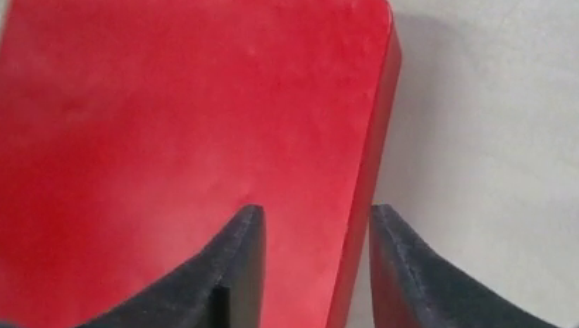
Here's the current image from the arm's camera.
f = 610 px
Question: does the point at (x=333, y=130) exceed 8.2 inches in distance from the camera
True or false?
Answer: true

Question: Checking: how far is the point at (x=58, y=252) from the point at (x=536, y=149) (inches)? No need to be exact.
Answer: 10

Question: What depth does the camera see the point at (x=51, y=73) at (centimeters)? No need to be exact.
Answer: 31

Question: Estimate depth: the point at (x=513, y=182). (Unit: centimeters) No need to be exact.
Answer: 31

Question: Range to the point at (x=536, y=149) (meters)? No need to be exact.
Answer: 0.31

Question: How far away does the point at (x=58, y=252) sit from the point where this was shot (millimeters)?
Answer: 299

